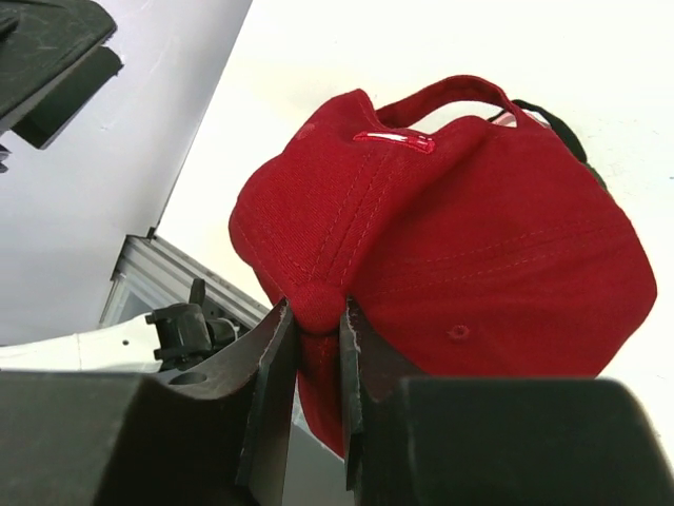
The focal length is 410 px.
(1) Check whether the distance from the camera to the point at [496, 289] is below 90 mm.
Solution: no
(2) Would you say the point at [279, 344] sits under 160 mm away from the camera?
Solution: yes
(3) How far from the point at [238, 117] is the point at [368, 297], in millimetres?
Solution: 628 mm
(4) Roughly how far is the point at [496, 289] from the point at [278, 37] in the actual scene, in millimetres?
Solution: 664 mm
